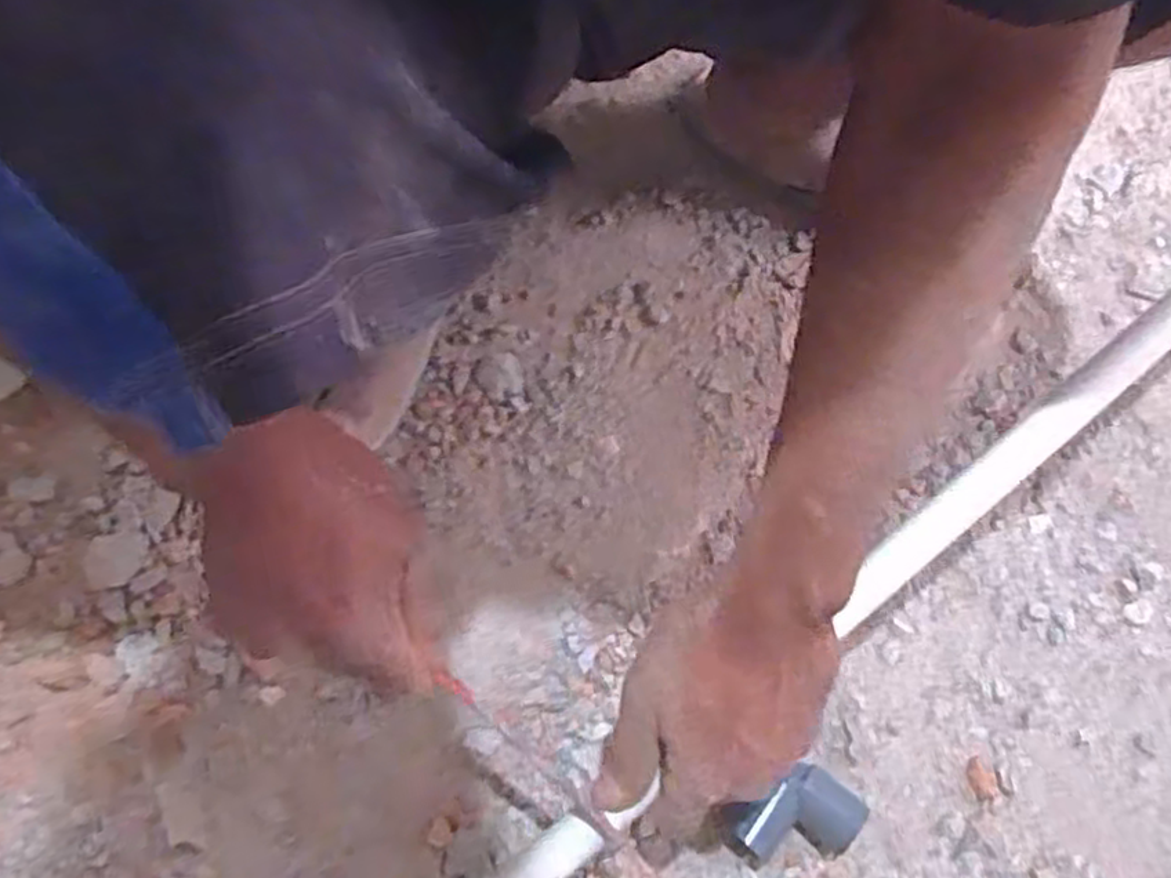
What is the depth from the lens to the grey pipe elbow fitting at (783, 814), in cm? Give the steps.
Edges: (740, 858), (851, 790)
Physical size across the line of sight ≈ 7.0 cm
Apparent size = √((851 − 740)² + (858 − 790)²) = 130 px
Focal length ≈ 930 px
Distance = focal length × physical size ÷ apparent size = 930 × 7.0 ÷ 130 = 50.1 cm
